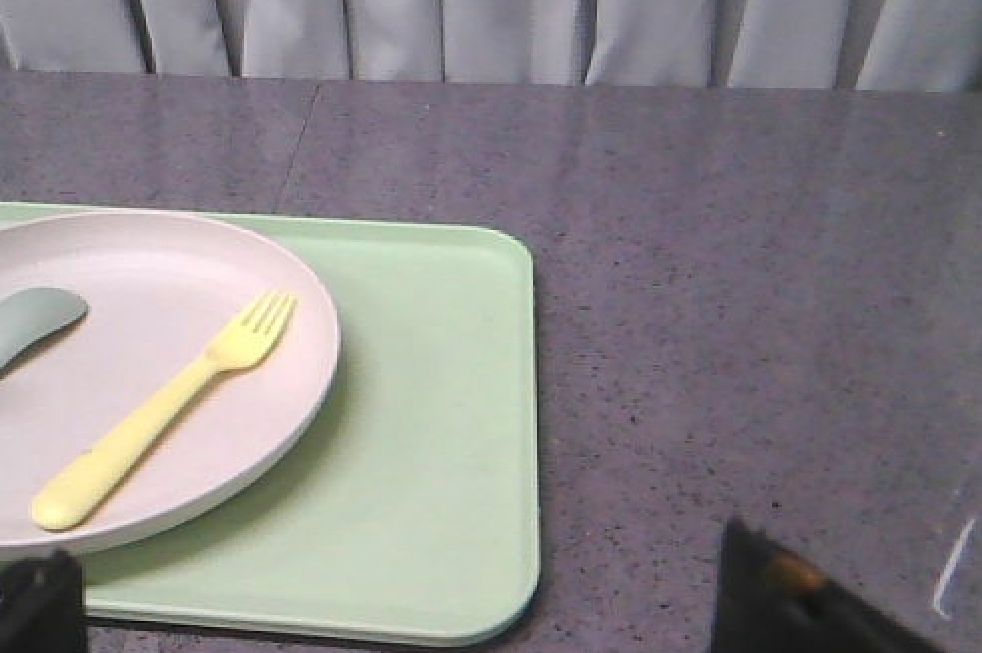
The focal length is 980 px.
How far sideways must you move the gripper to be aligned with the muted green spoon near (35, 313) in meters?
0.16 metres left

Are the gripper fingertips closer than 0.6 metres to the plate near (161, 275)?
yes

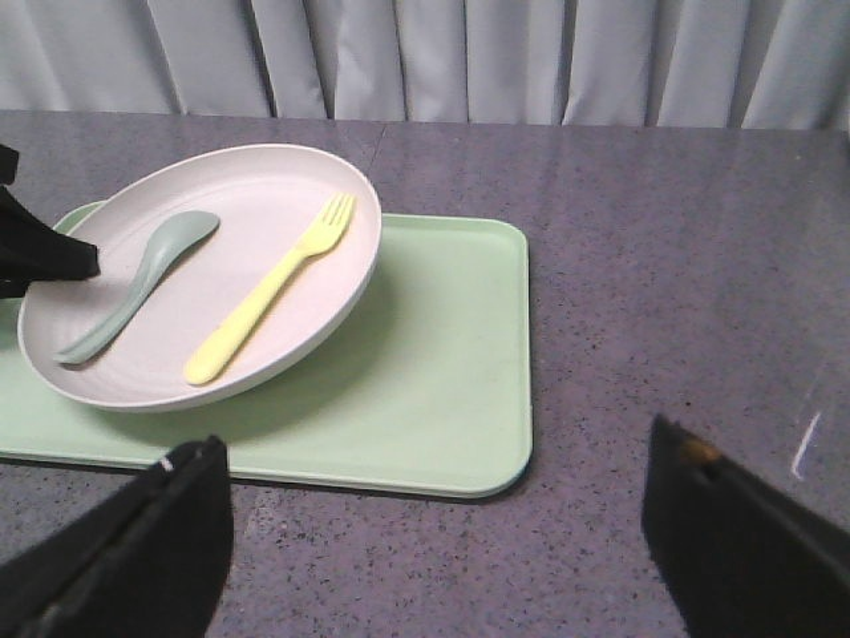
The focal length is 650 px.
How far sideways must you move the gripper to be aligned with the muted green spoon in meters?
0.18 metres left

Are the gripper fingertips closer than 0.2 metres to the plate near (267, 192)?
no

